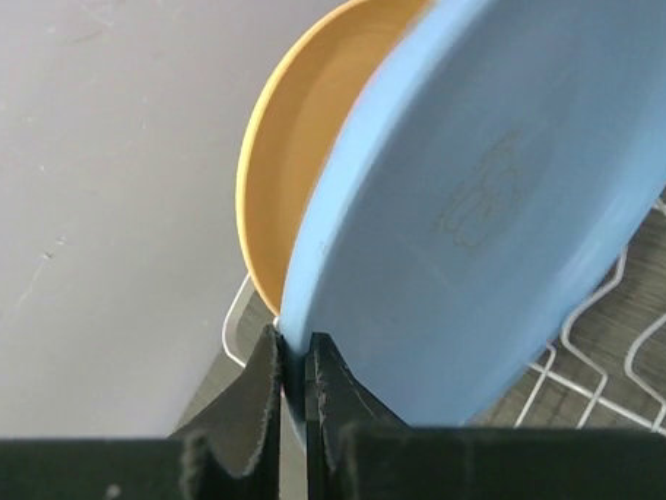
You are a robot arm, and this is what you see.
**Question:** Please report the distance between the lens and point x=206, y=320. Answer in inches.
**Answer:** around 20.8 inches

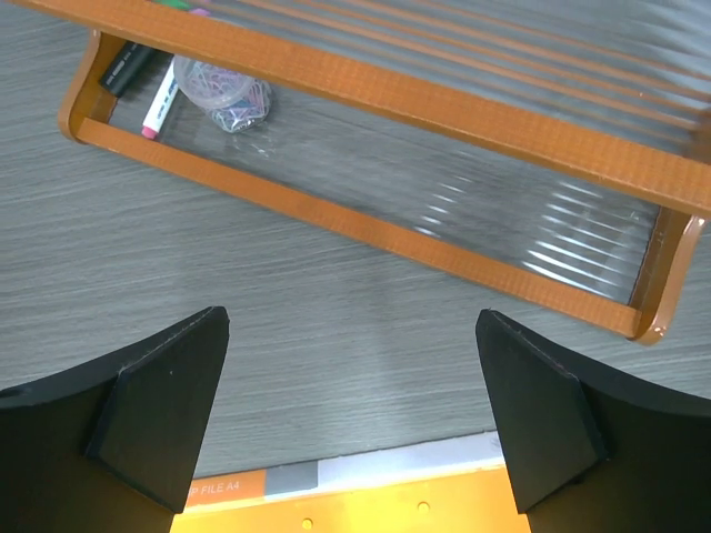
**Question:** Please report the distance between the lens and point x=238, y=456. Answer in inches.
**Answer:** around 13.4 inches

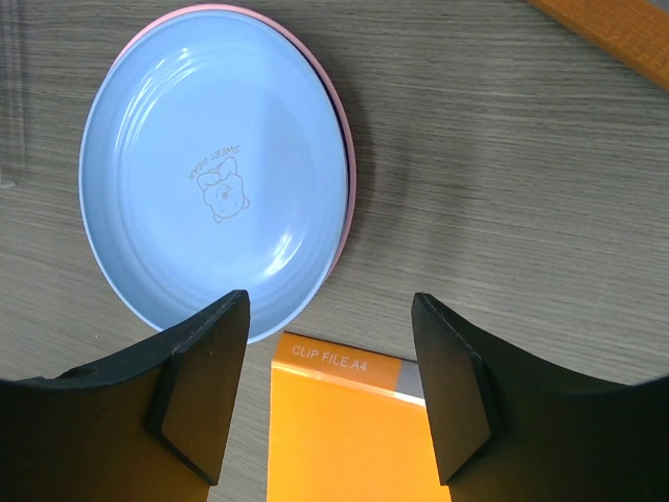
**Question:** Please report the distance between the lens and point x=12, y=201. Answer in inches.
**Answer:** around 14.3 inches

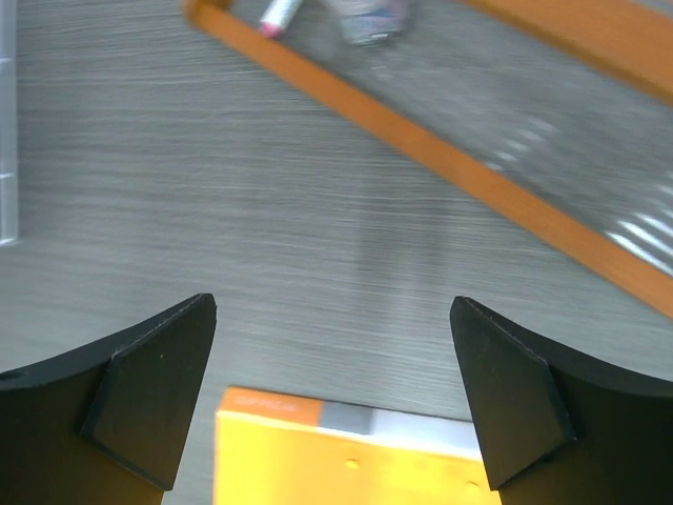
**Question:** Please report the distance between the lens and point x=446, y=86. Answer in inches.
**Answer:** around 11.6 inches

